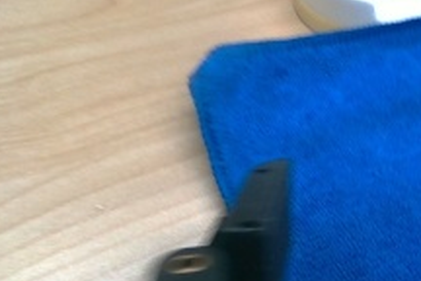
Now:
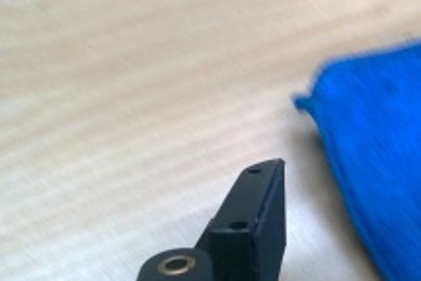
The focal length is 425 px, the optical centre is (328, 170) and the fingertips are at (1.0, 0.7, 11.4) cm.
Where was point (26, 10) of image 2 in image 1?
[1, 85]
